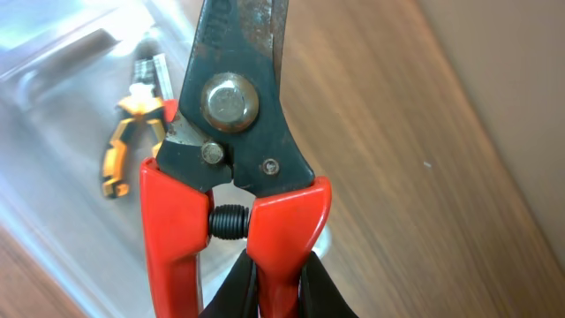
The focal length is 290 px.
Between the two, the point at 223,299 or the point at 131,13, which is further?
the point at 131,13

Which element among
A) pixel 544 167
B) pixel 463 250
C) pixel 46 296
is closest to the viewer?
pixel 46 296

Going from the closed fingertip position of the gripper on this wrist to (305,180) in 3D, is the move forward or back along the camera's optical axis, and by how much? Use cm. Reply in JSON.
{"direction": "back", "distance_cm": 1.8}

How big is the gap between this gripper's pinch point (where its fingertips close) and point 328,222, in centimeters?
27.1

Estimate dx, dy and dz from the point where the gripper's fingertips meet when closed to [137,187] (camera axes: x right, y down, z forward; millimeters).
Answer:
(-152, -3, 210)

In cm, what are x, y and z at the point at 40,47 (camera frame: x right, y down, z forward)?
(-23.7, -11.0, 28.1)

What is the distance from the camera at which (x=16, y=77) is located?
27.7 cm

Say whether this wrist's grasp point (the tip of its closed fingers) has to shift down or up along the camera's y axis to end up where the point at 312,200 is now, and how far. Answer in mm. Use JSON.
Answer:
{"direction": "up", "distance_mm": 24}

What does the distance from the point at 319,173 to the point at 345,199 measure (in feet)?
0.158

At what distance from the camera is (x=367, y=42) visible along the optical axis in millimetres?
361

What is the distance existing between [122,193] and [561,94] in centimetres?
47.1

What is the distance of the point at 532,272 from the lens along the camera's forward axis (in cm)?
43.1

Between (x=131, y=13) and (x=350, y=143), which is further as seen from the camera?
(x=350, y=143)

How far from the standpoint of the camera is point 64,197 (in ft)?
0.949

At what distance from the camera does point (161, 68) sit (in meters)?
0.305

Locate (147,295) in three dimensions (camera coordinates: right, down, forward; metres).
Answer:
(-0.144, 0.150, 0.310)

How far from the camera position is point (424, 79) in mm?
380

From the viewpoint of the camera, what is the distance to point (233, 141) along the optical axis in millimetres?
72

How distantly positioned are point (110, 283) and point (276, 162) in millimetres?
318

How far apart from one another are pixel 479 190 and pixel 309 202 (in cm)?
43.0

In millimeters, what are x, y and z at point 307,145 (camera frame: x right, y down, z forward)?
(33, -15, 346)

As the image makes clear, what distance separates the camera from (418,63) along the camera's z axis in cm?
37.7

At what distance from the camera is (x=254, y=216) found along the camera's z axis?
0.077 metres

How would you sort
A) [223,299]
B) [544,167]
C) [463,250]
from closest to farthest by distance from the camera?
[223,299] → [544,167] → [463,250]

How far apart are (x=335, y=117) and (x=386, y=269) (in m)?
0.210

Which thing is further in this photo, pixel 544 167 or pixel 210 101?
pixel 544 167

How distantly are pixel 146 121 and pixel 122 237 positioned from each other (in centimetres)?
12.6
